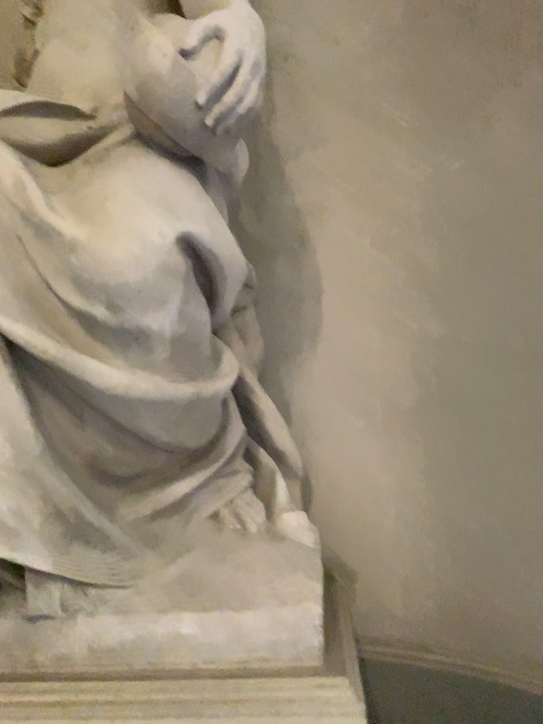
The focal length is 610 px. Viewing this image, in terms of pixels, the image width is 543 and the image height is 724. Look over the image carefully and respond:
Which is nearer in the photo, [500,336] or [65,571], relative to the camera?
[65,571]

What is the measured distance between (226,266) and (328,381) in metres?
0.89

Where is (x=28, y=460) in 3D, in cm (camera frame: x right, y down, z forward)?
(-55, 23, 137)

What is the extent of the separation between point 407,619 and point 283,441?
2.54ft

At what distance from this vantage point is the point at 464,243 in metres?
2.11

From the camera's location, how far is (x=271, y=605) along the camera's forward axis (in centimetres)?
146

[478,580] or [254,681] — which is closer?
[254,681]

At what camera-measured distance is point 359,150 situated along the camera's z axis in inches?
94.7

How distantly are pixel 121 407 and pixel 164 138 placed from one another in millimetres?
710

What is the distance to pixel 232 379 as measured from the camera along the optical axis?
5.89 feet

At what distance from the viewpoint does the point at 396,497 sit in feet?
7.29

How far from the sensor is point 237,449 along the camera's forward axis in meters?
1.92

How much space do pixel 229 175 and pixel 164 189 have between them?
448 millimetres

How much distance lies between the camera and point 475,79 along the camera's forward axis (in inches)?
82.8

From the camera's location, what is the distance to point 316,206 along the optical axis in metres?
2.47

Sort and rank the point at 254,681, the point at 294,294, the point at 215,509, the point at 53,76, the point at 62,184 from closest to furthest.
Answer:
the point at 254,681
the point at 62,184
the point at 215,509
the point at 53,76
the point at 294,294

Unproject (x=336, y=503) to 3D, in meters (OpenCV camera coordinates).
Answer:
(0.25, 0.55, 2.33)

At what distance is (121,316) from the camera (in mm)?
1394

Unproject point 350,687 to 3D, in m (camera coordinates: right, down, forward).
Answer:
(0.18, 0.74, 1.37)

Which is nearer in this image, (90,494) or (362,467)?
(90,494)

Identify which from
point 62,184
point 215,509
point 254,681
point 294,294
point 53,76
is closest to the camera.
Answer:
point 254,681

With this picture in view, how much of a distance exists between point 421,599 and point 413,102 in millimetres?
1821

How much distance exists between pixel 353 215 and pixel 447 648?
1.61 metres
